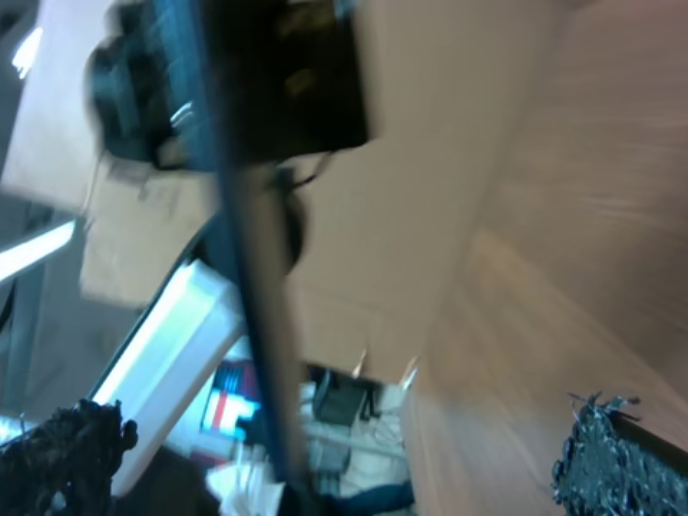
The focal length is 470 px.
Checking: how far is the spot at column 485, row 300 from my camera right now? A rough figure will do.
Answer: 71 cm
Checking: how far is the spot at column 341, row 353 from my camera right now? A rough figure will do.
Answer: 93 cm
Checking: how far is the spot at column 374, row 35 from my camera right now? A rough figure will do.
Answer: 75 cm
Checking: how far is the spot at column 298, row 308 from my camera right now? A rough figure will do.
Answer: 89 cm
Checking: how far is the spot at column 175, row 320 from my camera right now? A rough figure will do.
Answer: 29 cm
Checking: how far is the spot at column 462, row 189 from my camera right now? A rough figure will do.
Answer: 83 cm
